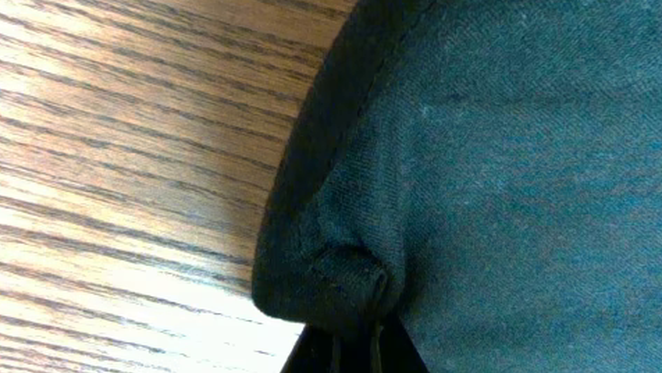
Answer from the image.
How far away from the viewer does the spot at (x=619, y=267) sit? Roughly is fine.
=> 9 centimeters
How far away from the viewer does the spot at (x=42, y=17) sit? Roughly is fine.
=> 8 centimeters
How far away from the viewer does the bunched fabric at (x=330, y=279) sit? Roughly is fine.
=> 9 centimeters
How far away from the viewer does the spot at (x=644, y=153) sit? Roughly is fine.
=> 8 centimeters
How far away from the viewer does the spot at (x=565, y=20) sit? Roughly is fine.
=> 7 centimeters
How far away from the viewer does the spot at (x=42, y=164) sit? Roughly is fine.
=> 9 centimeters
